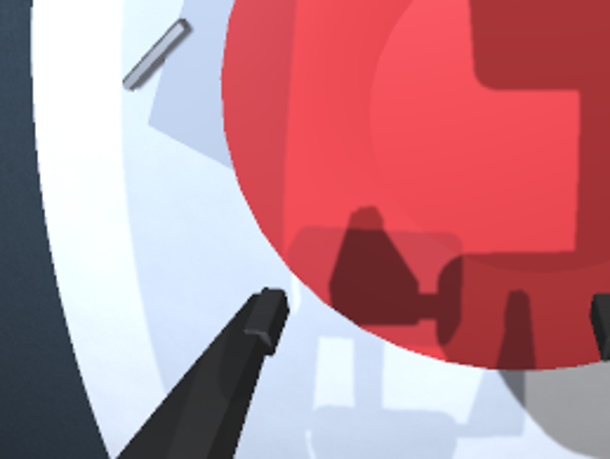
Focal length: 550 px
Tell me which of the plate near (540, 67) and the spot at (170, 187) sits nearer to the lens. The plate near (540, 67).
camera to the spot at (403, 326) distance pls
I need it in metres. 0.259 metres.
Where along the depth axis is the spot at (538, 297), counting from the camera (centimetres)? 24.2 centimetres.
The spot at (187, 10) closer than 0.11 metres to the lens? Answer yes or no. No.
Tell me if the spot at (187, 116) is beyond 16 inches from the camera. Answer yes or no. No.
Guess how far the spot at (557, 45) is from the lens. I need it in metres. 0.175 metres.
